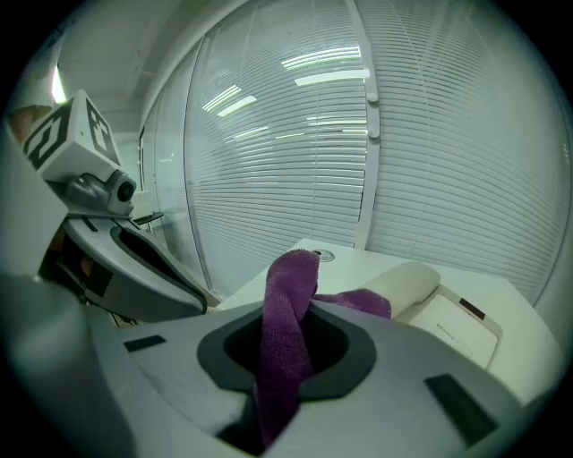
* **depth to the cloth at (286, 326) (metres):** 0.064
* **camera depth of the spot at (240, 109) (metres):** 0.477
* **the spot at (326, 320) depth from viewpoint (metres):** 0.065
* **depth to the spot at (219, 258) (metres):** 0.888
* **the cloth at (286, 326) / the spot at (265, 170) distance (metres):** 0.540
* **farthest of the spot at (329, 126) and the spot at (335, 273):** spot at (329, 126)
